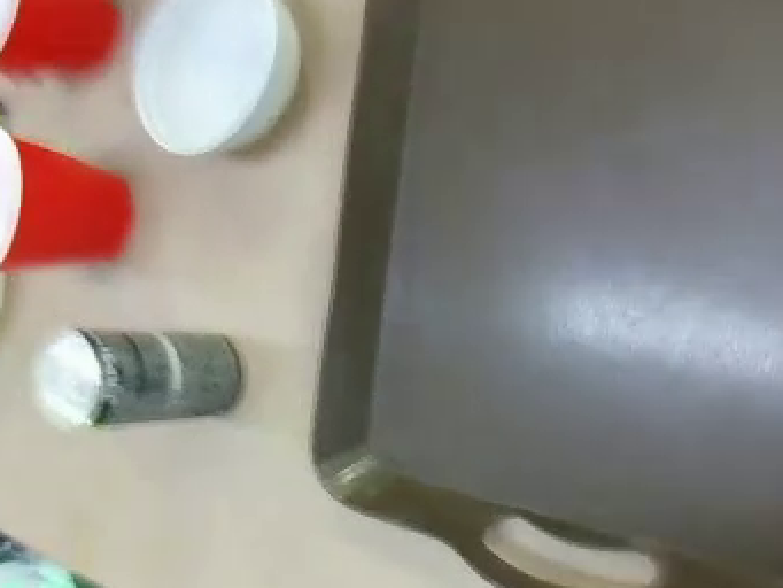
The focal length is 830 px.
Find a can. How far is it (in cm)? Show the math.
Location: (141, 377)
Edge pixels: (138, 331), (138, 421)
Size in the image = 421 - 331 = 90 px
Physical size ≈ 4.8 cm
Distance = focal length * physical size / size in the image = 830 * 4.8 / 90 = 44.3 cm
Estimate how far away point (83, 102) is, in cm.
58.4
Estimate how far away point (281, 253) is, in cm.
47.7
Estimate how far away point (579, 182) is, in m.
0.367
